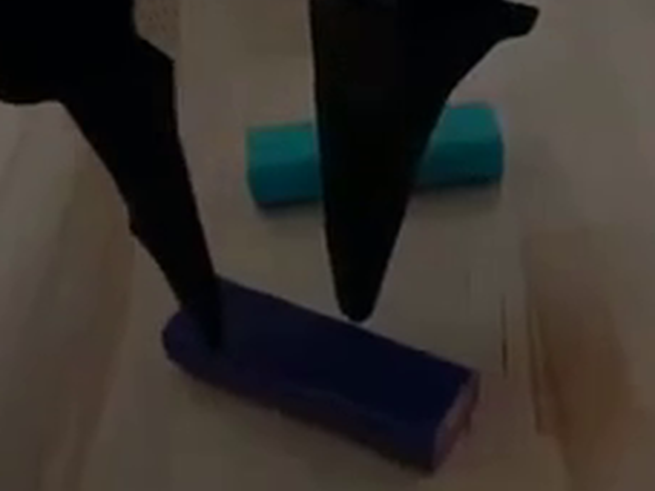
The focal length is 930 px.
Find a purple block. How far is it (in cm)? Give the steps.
Position in the image: (300, 360)
Edges: (299, 417), (338, 319)
Size in pixels = √((338 - 299)² + (417 - 319)²) = 105 px
True size ≈ 2.7 cm
Distance = focal length × true size / size in pixels = 930 × 2.7 / 105 = 23.9 cm
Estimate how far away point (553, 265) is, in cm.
25.6
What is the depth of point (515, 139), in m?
0.30
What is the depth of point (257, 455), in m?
0.22
